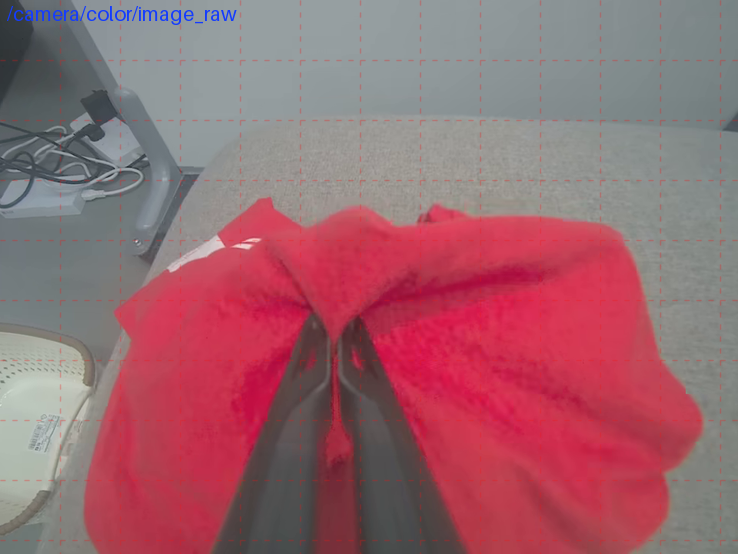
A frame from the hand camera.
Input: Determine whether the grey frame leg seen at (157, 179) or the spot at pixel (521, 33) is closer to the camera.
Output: the spot at pixel (521, 33)
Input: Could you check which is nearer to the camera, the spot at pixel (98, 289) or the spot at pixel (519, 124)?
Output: the spot at pixel (519, 124)
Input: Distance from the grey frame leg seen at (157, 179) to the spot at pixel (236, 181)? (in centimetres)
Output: approximately 49.0 cm
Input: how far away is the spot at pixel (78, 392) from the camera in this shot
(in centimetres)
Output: approximately 54.8 cm
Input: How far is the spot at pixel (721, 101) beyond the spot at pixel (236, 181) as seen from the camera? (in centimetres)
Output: approximately 23.5 cm
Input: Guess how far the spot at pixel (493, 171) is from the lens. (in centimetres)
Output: approximately 28.0 cm
